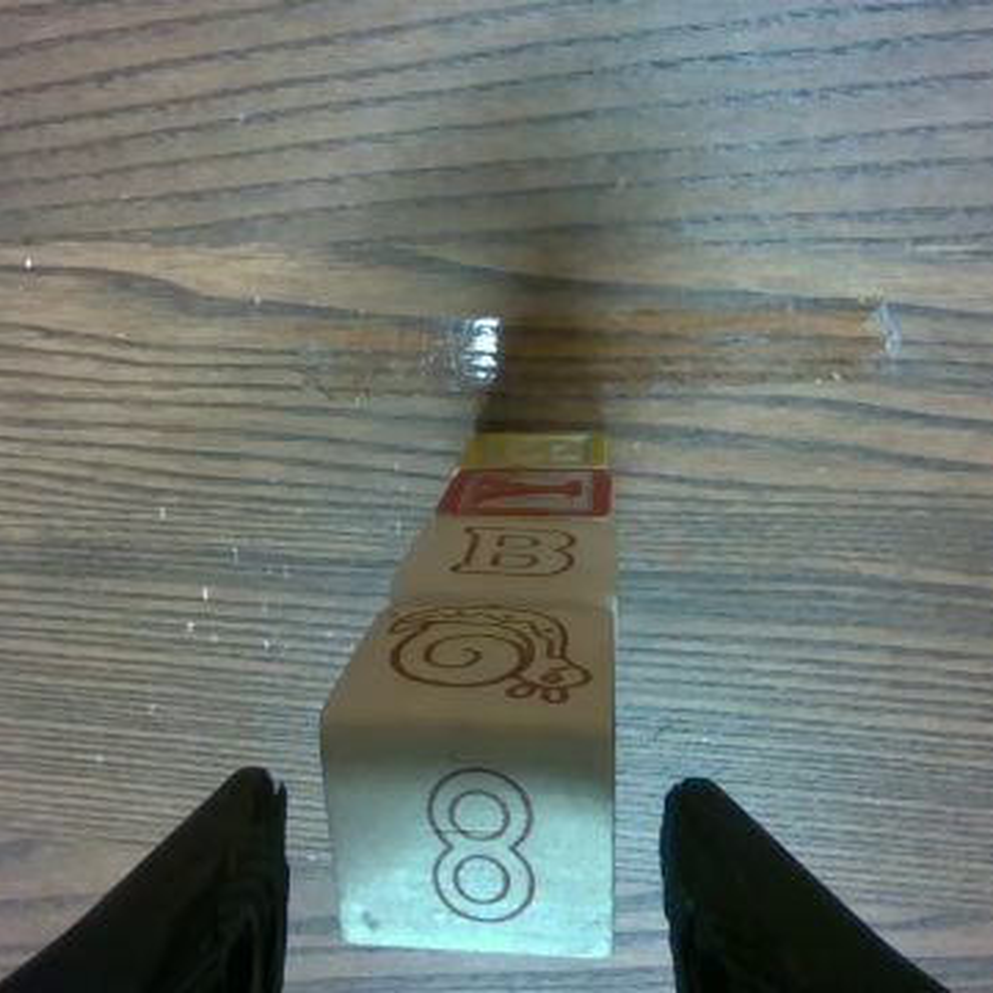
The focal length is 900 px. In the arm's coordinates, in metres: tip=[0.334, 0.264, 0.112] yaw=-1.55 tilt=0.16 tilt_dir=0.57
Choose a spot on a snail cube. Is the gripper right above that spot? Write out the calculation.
Snail cube: pixel (470, 704)
Going straight down, the gripper lands at: (495, 821)
Offset right in the image ~ -0.003 m
Offset up in the image ~ 0.014 m
Image right, in the arm's axes = (cos(yaw), sin(yaw)) = (cos(-1.55), sin(-1.55)) = (0.021, -1.000)
Image up, in the arm's axes = (-sin(yaw), cos(yaw)) = (1.000, 0.021)
Move = offset right * image right + offset up * image up = -0.003 * (0.021, -1.000) + 0.014 * (1.000, 0.021) = (0.014, 0.003) m
New position = tip + move = (0.334, 0.264) + (0.014, 0.003) = (0.348, 0.267) m
Length of the move = sqrt(0.014**2 + 0.003**2) = 0.014 m
Lined up (within 0.02 m)? 0.014 < 0.02, so yes
